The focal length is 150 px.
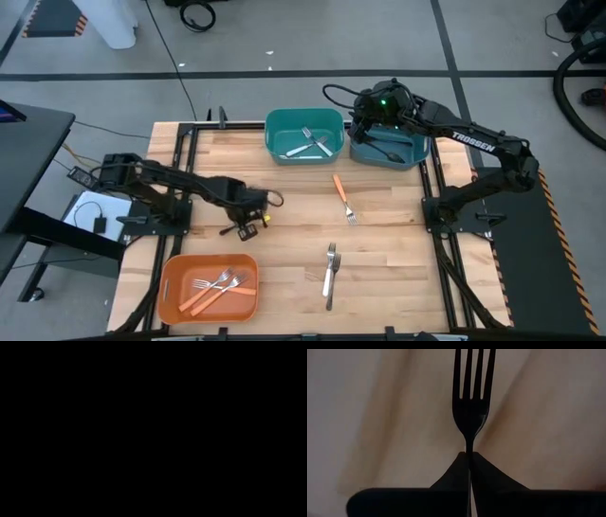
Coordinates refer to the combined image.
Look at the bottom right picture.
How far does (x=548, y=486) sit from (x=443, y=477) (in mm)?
129

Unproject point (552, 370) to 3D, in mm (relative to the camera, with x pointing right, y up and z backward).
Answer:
(74, 50, -115)

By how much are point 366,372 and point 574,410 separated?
166 millimetres

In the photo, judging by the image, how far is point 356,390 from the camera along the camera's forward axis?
0.107 m

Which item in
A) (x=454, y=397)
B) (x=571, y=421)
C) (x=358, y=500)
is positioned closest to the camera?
(x=358, y=500)

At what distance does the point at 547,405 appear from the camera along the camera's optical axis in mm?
123

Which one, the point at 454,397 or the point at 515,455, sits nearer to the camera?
the point at 454,397

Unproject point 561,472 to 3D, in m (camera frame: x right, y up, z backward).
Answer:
(0.099, -0.036, -0.143)

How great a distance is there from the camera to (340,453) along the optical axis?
0.394ft

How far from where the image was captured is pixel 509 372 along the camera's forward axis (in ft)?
0.371

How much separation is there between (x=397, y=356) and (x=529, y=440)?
12.2 cm

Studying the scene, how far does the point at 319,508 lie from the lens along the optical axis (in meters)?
0.133

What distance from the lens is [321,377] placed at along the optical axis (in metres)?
0.103

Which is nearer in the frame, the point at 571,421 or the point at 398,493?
the point at 398,493

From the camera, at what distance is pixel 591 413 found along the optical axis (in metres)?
0.129

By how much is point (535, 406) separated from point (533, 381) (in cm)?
2.0

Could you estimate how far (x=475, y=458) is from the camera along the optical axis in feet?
0.302
